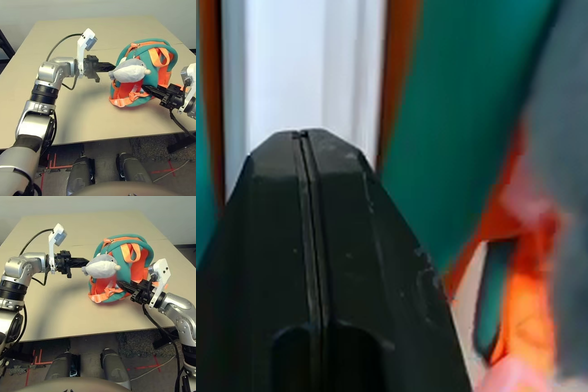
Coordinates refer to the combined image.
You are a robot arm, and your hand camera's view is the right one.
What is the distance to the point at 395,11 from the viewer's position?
0.388ft

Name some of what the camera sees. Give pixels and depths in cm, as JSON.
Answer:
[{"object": "pencil case", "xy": [301, 0], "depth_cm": 11.1}]

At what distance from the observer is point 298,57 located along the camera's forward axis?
0.11m

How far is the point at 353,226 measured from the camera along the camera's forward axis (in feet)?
0.30

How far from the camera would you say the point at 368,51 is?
0.384ft

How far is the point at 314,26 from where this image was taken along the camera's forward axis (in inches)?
4.44

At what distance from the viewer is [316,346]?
0.08 m

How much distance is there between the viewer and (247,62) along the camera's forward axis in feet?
0.37

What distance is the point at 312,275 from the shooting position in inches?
3.25
